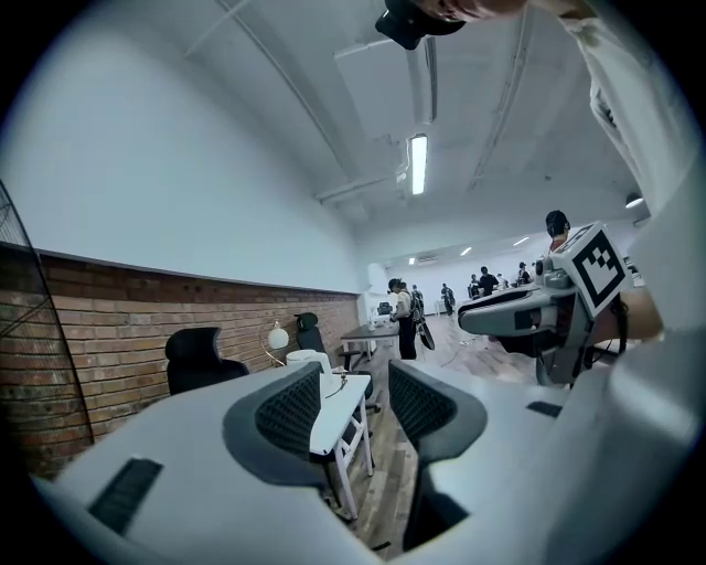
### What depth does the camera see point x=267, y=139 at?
1.23 meters

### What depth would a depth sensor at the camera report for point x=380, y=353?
3.36 meters

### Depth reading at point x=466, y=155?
2.11 meters

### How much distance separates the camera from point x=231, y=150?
0.84 meters

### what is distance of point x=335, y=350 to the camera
2.27 meters

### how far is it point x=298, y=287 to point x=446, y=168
3.18 meters

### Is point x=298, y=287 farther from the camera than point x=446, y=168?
No

